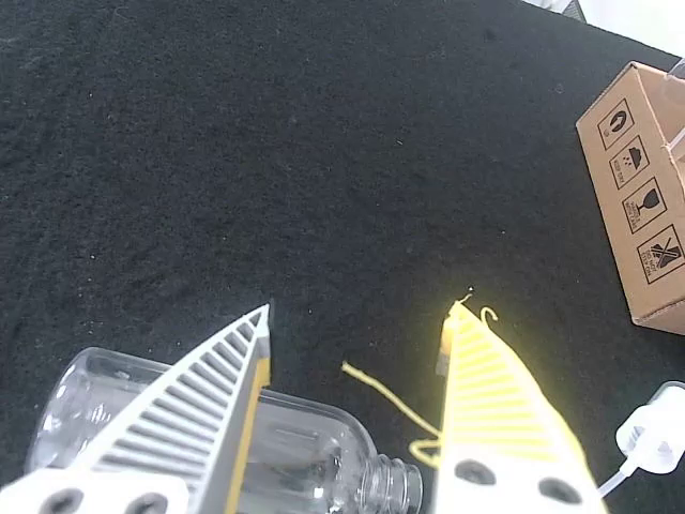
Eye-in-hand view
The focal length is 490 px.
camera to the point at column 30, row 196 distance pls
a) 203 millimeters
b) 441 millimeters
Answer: a) 203 millimeters
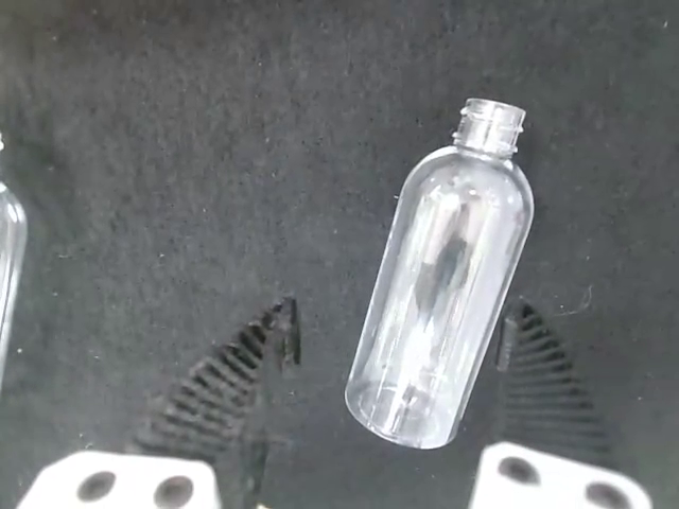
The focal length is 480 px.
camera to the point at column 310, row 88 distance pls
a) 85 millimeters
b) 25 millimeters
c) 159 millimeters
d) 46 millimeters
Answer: c) 159 millimeters
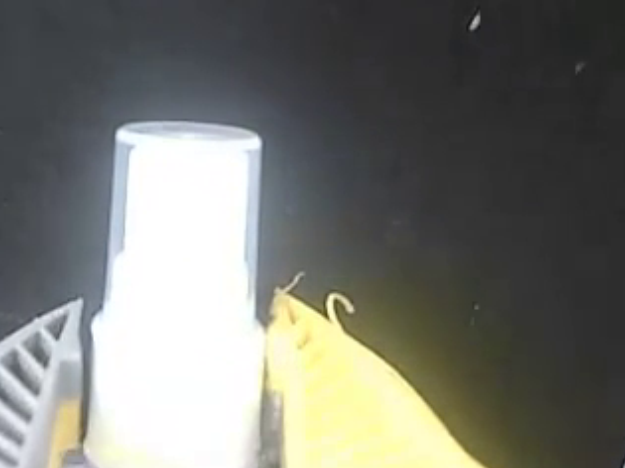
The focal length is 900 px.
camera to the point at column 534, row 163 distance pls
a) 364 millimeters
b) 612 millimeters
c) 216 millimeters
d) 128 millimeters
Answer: c) 216 millimeters
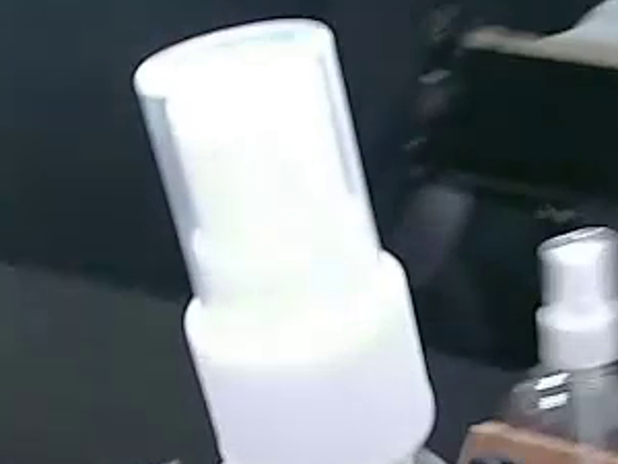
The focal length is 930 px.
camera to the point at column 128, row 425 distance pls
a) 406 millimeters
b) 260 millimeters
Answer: a) 406 millimeters
